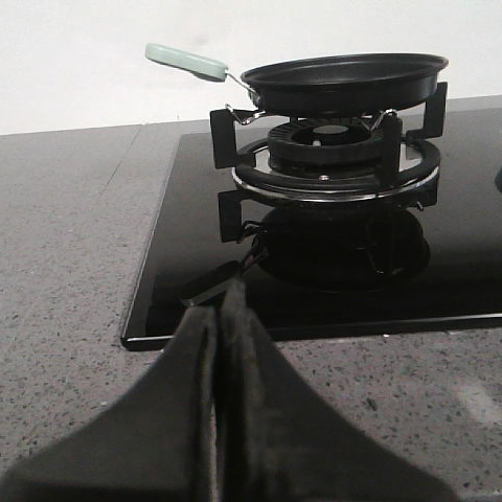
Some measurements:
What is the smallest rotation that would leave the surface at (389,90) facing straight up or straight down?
83°.
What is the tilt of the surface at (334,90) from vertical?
13°.
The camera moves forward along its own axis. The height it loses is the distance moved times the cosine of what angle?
63°.
